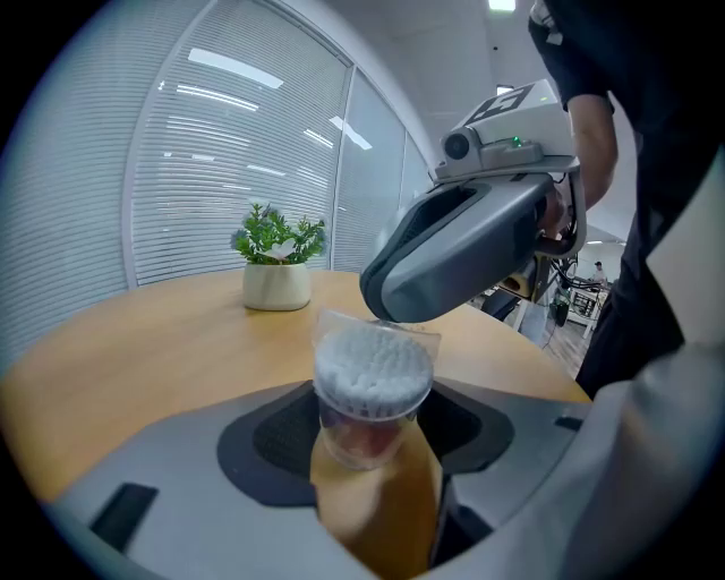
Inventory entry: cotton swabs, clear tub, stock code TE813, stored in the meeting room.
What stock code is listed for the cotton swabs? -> The stock code listed for the cotton swabs is TE813.
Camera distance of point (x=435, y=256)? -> Around 5.4 centimetres
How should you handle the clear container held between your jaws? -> Grip it gently and keep it upright so the thin plastic isn't crushed and the contents don't spill.
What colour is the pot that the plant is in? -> Off-white.
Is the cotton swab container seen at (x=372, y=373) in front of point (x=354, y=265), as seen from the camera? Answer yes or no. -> Yes
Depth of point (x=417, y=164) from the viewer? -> Around 209.0 centimetres
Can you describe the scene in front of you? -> My gripper is around a clear container packed with white-tipped swabs, above a wooden table. A potted plant stands on the table in front of windows with blinds. To the right, a person in dark clothes is holding another grey gripper device.
